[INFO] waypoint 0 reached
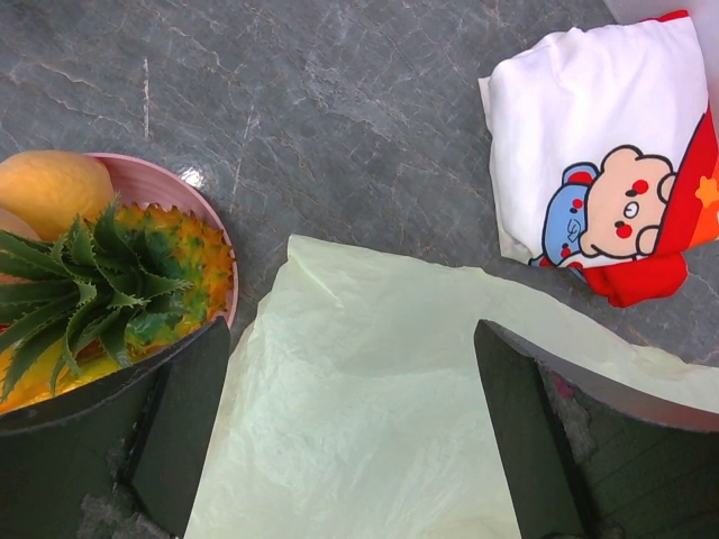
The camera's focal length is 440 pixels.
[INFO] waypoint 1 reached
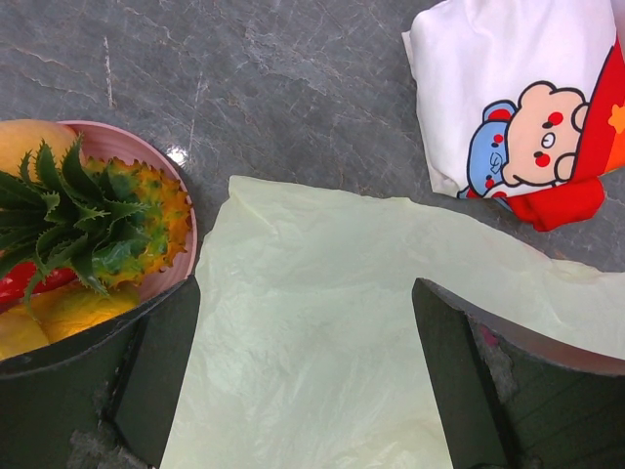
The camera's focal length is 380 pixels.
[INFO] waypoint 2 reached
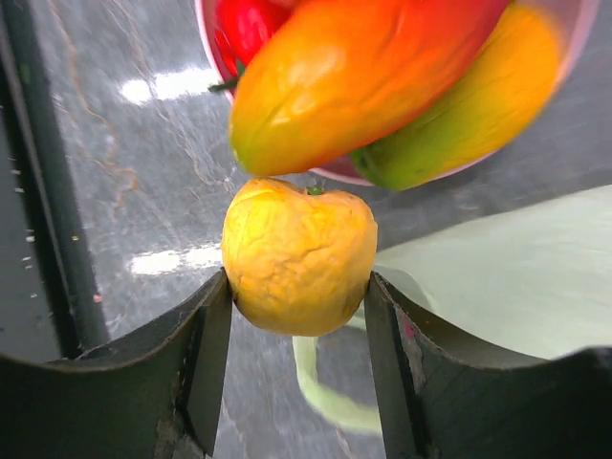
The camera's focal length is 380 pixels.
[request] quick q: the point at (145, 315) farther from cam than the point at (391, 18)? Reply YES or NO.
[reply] YES.
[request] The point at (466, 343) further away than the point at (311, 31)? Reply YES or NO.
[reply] NO.
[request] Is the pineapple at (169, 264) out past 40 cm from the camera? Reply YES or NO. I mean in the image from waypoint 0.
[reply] NO.
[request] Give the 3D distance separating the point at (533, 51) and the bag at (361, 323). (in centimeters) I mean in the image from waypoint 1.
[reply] 30.2 cm.
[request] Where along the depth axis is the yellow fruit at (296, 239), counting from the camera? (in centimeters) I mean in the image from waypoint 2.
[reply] 12.2 cm.
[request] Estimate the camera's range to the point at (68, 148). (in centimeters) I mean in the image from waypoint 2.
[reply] 23.7 cm.
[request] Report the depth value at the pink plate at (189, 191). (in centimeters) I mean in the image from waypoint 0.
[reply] 33.9 cm.
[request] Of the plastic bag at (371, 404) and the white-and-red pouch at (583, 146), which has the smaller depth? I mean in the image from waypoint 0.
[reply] The plastic bag.
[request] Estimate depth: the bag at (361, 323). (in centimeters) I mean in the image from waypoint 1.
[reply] 22.0 cm.
